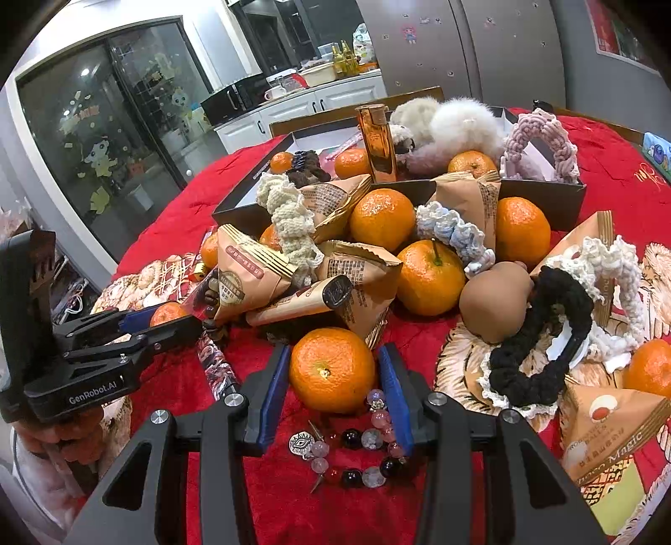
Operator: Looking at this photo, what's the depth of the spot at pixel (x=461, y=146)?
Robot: ~15.5 centimeters
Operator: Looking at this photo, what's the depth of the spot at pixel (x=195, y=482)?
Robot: ~9.9 centimeters
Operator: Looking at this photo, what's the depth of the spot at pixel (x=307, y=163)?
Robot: ~24.4 centimeters
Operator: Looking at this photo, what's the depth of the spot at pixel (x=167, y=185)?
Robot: ~144.6 centimeters
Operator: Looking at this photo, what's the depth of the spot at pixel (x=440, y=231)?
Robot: ~11.1 centimeters
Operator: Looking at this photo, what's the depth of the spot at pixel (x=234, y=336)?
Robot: ~16.3 centimeters
